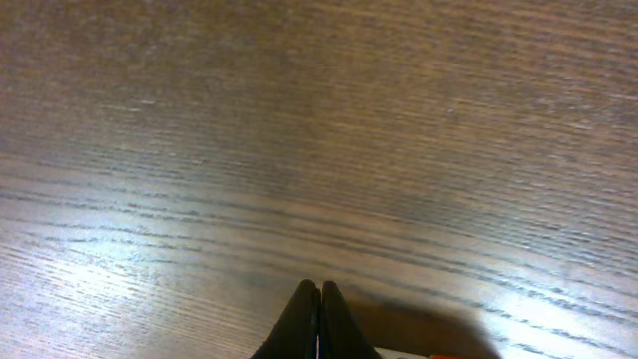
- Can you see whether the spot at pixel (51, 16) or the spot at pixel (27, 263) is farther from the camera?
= spot at pixel (27, 263)
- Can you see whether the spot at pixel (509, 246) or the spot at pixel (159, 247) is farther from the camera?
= spot at pixel (159, 247)
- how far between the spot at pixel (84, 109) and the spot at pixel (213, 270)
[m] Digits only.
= 0.083
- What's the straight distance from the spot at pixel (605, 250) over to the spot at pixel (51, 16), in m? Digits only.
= 0.218
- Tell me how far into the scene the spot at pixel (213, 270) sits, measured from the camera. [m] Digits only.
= 0.134
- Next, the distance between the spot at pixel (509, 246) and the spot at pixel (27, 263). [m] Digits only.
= 0.205
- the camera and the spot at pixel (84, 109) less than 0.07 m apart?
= No
